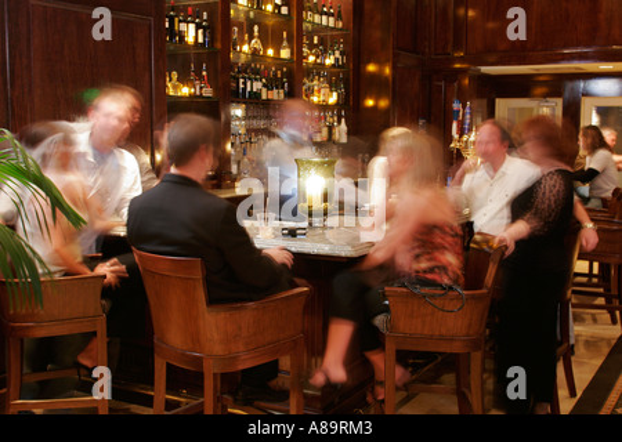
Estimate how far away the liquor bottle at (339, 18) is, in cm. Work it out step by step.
Endpoints: (338, 4), (338, 29)
True size ≈ 27.4 cm
Size in pixels = 29 − 4 = 25 px
Focal length ≈ 680 px
Depth = focal length × true size / size in pixels = 680 × 27.4 / 25 = 745.3 cm
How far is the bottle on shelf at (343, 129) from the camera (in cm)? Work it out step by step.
Endpoints: (343, 110), (343, 143)
True size ≈ 36.4 cm
Size in pixels = 143 − 110 = 33 px
Depth = focal length × true size / size in pixels = 680 × 36.4 / 33 = 750.1 cm
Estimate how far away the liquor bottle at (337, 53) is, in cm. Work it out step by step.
Endpoints: (338, 42), (338, 67)
True size ≈ 27.9 cm
Size in pixels = 67 − 42 = 25 px
Depth = focal length × true size / size in pixels = 680 × 27.9 / 25 = 758.9 cm
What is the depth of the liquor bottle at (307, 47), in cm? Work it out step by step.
Endpoints: (306, 34), (306, 62)
True size ≈ 29.6 cm
Size in pixels = 62 − 34 = 28 px
Depth = focal length × true size / size in pixels = 680 × 29.6 / 28 = 718.9 cm
